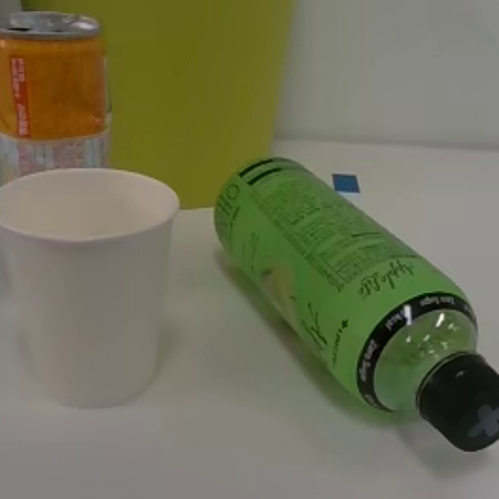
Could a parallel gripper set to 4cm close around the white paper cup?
Nope
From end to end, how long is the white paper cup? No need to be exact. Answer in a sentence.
The actual length of the white paper cup is close to 10cm.
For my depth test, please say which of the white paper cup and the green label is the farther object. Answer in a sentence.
Measured from the camera, the farther of the white paper cup and the green label is the green label.
